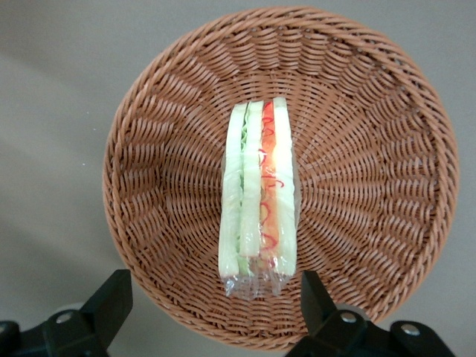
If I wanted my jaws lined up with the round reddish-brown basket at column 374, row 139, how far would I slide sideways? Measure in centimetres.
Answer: 13.9 centimetres right, roughly.
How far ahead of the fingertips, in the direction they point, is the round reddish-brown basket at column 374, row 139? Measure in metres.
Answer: 0.120 metres.
